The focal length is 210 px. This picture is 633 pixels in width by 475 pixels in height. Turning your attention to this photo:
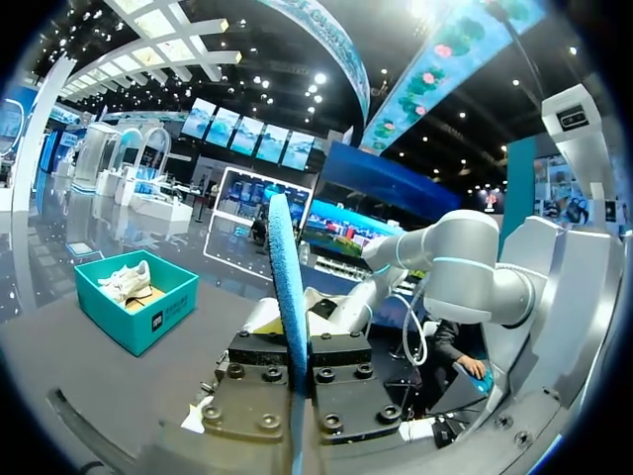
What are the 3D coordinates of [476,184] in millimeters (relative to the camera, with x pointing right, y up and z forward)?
(5428, 1706, 5060)

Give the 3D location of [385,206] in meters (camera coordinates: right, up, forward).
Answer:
(0.937, 0.379, 2.459)

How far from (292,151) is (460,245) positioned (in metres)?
6.432

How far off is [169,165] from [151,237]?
10.707ft

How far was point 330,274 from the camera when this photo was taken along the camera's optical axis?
2.462m

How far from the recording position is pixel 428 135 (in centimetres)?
433.1

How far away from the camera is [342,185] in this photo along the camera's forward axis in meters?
2.322

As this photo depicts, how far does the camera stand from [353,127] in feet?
17.343

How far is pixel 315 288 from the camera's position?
211.2cm

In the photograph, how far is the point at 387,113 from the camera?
12.524 ft

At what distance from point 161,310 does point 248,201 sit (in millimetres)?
5986

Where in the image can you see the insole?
(287,287)

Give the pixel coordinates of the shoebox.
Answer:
[138,307]

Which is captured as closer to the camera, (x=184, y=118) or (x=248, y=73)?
(x=248, y=73)

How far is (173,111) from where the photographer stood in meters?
5.205

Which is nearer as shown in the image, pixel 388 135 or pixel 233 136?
pixel 388 135

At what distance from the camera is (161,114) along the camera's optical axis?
5006 millimetres

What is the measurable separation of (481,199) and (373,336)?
5.993 m

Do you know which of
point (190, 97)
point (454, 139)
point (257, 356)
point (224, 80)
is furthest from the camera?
point (190, 97)
